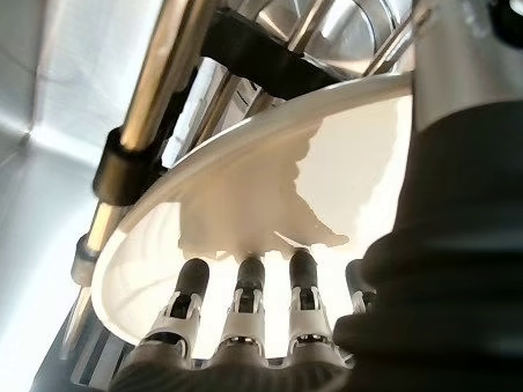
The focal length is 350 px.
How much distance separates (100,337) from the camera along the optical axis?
0.708ft

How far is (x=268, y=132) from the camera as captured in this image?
80 millimetres

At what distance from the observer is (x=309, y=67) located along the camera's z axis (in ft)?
0.435

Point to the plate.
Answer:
(256,199)

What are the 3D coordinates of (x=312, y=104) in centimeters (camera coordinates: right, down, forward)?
(1.1, -2.0, 7.8)

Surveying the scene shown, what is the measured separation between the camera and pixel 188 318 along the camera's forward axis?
0.107 m

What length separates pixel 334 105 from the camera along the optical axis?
7.7cm

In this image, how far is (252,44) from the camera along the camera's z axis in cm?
12.9

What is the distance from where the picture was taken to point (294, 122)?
0.078 meters

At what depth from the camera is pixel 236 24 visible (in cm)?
12.6
